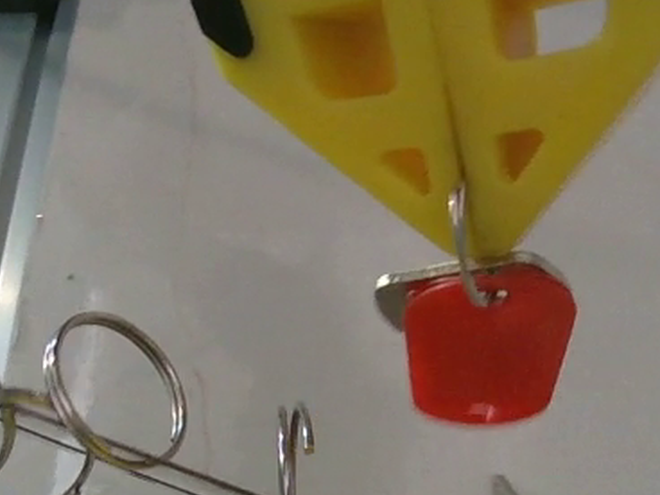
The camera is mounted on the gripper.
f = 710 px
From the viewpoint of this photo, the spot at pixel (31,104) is 11 in away.
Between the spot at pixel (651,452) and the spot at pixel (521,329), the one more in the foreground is the spot at pixel (521,329).
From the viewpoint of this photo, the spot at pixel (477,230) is 3 in away.
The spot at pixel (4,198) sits 10 in from the camera.
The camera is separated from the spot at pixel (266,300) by 10 in.
